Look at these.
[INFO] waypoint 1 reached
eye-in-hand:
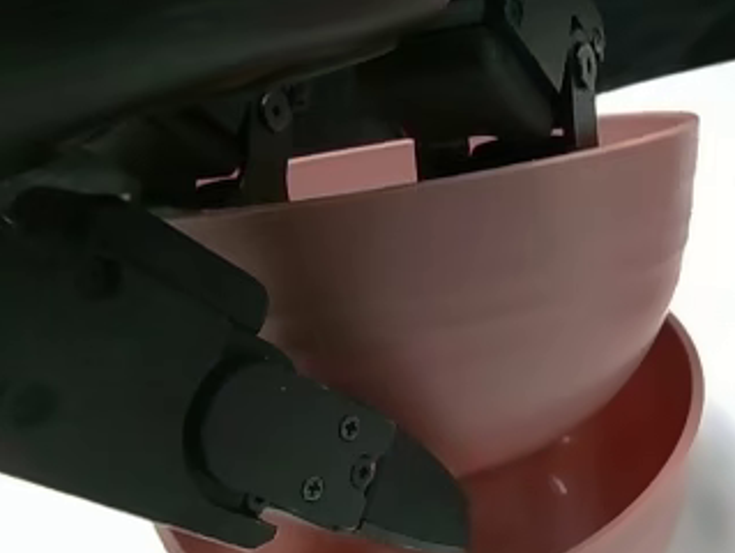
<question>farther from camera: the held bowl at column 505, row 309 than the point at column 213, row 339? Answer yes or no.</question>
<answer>Yes.</answer>
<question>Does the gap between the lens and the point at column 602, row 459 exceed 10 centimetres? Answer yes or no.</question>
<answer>Yes.</answer>
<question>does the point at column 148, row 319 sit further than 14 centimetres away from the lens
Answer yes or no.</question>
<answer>No.</answer>
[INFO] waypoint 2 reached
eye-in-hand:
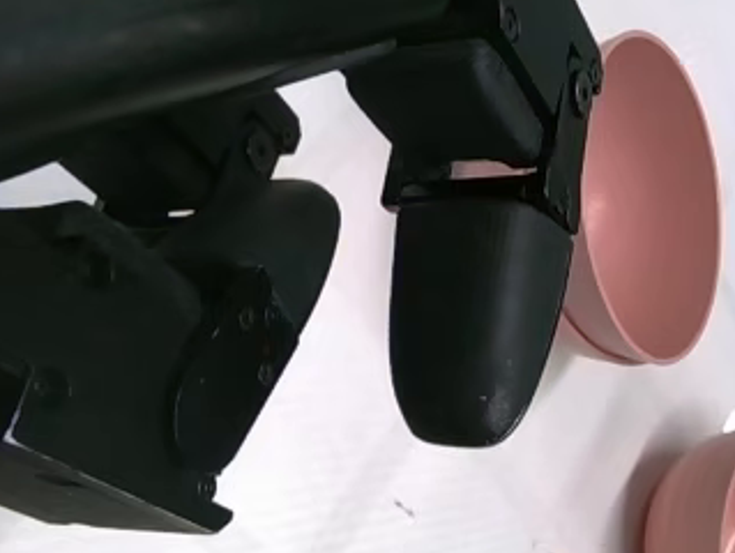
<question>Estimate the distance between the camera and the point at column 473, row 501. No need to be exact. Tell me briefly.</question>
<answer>34 centimetres, roughly.</answer>
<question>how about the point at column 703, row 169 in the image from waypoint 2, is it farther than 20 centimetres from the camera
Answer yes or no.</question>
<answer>Yes.</answer>
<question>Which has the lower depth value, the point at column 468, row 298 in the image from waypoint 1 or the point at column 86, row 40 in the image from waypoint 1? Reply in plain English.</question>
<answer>Closer: the point at column 86, row 40 in the image from waypoint 1</answer>
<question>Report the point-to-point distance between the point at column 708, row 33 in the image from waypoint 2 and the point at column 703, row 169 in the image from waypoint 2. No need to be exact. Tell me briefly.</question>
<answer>Roughly 17 centimetres in a straight line.</answer>
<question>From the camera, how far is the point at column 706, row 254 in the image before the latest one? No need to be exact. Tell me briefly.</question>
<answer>About 33 centimetres.</answer>
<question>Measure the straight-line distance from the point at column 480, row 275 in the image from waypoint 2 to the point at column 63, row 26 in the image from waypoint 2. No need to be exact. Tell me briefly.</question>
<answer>7 centimetres or so.</answer>
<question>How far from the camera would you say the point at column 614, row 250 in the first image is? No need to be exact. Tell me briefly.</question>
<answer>Roughly 13 centimetres.</answer>
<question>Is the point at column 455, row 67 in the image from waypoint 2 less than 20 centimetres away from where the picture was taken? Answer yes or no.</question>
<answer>Yes.</answer>
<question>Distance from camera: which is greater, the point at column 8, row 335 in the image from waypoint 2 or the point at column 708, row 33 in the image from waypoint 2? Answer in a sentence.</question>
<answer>The point at column 708, row 33 in the image from waypoint 2 is deeper.</answer>
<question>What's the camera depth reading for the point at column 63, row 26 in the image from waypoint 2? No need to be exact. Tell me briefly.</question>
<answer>Approximately 6 centimetres.</answer>
